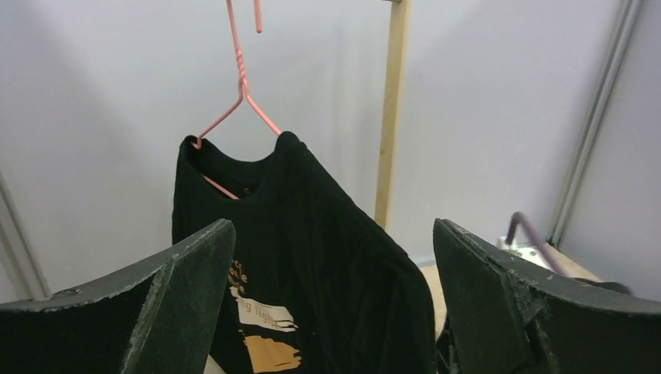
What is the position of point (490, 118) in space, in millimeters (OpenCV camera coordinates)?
(352, -152, 760)

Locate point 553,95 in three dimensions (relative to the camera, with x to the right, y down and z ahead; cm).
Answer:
(51.0, -20.9, 78.3)

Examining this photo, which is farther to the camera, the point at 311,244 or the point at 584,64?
the point at 584,64

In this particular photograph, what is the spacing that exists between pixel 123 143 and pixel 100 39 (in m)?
0.16

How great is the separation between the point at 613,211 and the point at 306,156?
2.909 ft

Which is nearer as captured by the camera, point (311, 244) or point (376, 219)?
point (311, 244)

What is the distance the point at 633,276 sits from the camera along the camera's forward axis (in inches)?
30.83

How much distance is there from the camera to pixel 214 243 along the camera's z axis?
12.8 centimetres

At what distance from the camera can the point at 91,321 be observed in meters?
0.06

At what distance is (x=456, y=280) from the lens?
12.1cm

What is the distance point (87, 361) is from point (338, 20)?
621 mm

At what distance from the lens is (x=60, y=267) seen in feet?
2.02

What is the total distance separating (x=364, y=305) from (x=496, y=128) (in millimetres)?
670

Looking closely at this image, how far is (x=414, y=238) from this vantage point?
0.83 metres

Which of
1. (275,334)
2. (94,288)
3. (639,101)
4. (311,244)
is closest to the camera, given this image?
(94,288)

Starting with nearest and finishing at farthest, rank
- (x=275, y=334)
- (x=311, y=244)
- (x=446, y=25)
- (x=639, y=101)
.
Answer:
1. (x=311, y=244)
2. (x=275, y=334)
3. (x=446, y=25)
4. (x=639, y=101)

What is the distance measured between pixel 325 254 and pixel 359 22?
48.1 cm

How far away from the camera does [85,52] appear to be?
51.0 cm

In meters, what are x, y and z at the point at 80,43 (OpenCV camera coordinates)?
(-0.365, -0.210, 0.504)

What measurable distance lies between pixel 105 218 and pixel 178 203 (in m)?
0.26

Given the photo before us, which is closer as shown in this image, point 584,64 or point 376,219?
point 376,219

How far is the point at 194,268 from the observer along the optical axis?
110mm

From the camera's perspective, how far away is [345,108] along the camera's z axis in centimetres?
66.0
